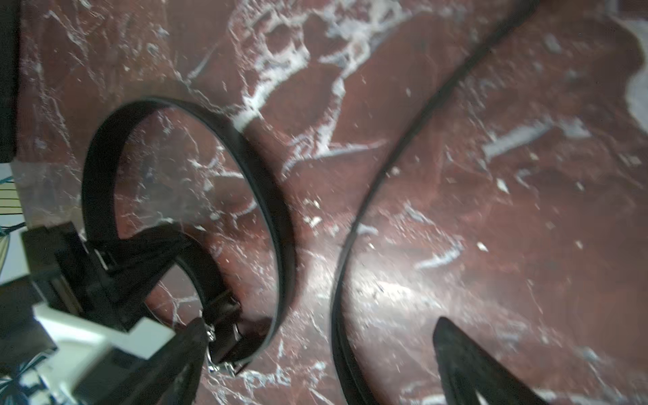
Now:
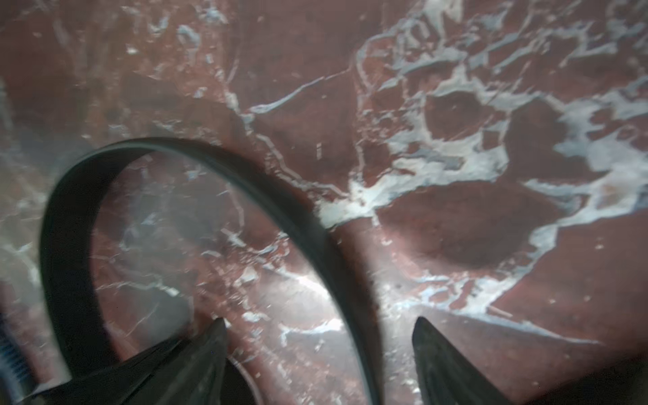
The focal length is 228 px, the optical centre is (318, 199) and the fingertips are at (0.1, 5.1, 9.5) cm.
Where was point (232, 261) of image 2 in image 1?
[197, 180]
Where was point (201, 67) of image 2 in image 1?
[161, 63]
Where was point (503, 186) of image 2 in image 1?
[311, 67]
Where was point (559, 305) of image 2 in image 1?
[360, 127]
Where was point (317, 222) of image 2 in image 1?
[234, 130]
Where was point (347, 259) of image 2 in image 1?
[254, 148]
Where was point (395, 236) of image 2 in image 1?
[273, 121]
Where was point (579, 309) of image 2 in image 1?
[370, 124]
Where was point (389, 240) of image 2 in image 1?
[271, 125]
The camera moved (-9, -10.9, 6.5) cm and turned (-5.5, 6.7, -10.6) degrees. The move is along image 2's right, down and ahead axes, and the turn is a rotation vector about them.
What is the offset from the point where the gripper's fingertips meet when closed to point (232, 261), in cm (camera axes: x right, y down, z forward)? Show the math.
Same point in image 1: (197, 180)
Lens distortion: small
Without the rotation = (197, 180) rotated by (5.5, -6.7, 10.6) degrees = (166, 129)
Parallax in y = 129 - 261 = -132 px
Pixels from centre = 129 - 199 = -70 px
Depth = (focal length · move down - pixels from centre · move ahead) / parallax = (228 · (-10.9) - (-70) · 6.5) / (-132) = (-2485.2 - (-455)) / (-132) = -2030.2 / (-132) = 15.4 cm
Right of the camera ≈ -5.8 cm
Down from the camera ≈ 3.9 cm
Offset = (right, down, depth) - fingertips = (-5.8, 3.9, 15.4) - (0.1, 5.1, 9.5) = (-5.9, -1.2, 5.9) cm
Would the fingertips close on that exact spot? no
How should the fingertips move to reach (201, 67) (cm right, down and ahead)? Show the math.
Same point in image 1: (161, 63)
Lens distortion: small, but non-square pixels can throw off triangulation
Depth ≈ 13.9 cm
Right of the camera ≈ -7.1 cm
Down from the camera ≈ -7.5 cm
Offset = (right, down, depth) - fingertips = (-7.1, -7.5, 13.9) - (0.1, 5.1, 9.5) = (-7.2, -12.6, 4.4) cm
Would the fingertips close on that exact spot? no
